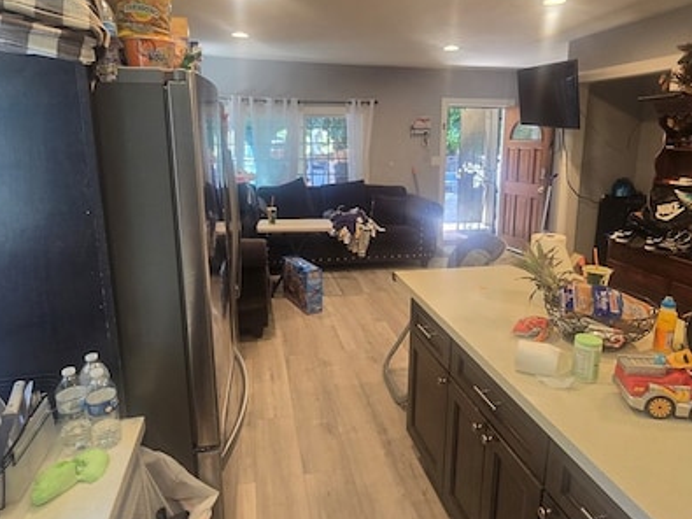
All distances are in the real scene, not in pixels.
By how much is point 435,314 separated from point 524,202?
4556mm

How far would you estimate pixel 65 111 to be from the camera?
1004mm

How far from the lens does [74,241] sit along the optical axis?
43.0 inches

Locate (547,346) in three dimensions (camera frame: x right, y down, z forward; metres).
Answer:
(0.58, 0.24, 1.33)

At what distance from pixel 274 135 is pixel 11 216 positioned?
5207mm

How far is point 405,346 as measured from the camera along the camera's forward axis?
3515 mm

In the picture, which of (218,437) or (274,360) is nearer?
(218,437)

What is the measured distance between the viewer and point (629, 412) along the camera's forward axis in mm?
1145

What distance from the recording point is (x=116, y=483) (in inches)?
39.5

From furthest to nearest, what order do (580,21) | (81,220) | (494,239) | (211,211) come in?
(580,21), (494,239), (211,211), (81,220)

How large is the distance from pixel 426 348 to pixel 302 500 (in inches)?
34.0

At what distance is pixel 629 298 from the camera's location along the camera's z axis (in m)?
1.53

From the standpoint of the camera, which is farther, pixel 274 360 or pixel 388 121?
pixel 388 121

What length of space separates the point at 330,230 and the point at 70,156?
3.91 m

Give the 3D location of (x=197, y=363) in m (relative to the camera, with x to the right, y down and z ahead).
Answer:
(-0.39, 0.27, 1.25)

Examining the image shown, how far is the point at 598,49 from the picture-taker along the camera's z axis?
3907 millimetres

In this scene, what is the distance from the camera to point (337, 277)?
5188mm

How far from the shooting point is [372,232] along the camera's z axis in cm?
527

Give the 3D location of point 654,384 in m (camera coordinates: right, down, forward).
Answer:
(0.75, 0.30, 1.13)

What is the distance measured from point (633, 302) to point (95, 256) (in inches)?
62.6

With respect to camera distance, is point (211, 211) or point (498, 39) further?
point (498, 39)

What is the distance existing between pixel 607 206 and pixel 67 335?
15.6ft

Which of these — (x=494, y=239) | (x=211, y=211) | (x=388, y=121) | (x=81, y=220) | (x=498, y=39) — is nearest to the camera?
(x=81, y=220)
